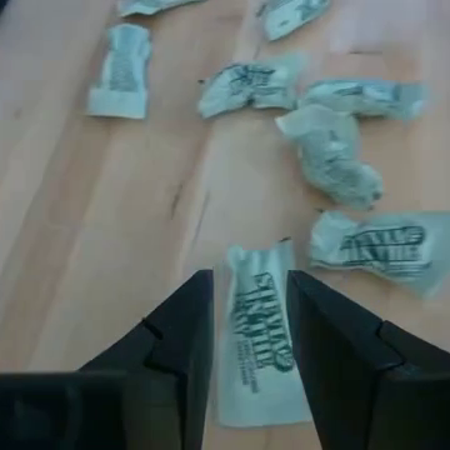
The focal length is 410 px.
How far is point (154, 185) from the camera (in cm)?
17.2
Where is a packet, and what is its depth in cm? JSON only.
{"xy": [260, 386], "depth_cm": 13.2}
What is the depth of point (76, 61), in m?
0.21
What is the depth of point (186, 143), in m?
0.18
